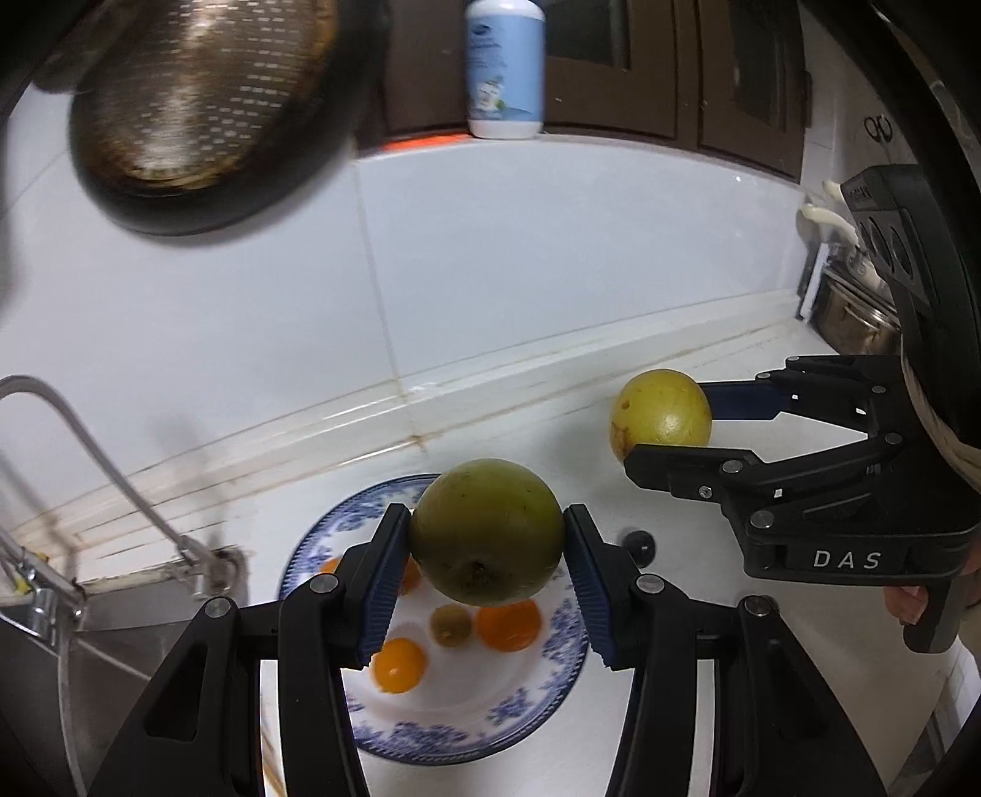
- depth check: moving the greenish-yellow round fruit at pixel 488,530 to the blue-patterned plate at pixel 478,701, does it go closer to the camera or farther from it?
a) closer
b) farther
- b)
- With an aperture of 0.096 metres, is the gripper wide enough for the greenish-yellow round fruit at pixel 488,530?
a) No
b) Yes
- b)
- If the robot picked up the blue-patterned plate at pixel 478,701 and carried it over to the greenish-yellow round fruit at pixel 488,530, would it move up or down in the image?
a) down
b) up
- b)
